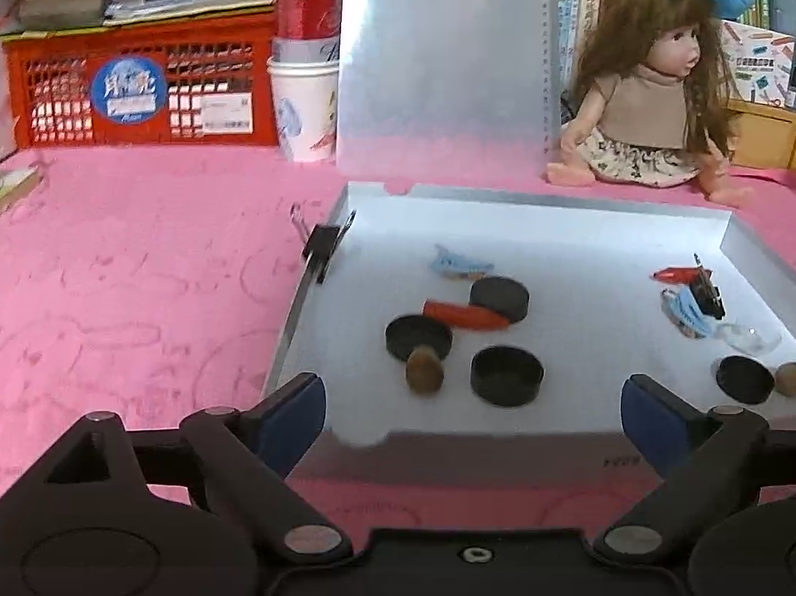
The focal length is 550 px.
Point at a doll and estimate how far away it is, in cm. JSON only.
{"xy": [653, 75], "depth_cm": 51.3}
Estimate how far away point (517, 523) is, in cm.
18.7
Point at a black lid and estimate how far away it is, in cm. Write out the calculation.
Pixel: (506, 374)
Edges: (470, 376), (543, 376)
Span in pixels = 543 - 470 = 73 px
True span ≈ 3.4 cm
Depth = focal length × true span / span in pixels = 550 × 3.4 / 73 = 25.6 cm
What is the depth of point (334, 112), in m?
0.505
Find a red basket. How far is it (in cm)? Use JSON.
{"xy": [213, 92], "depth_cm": 52.2}
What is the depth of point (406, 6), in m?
0.500
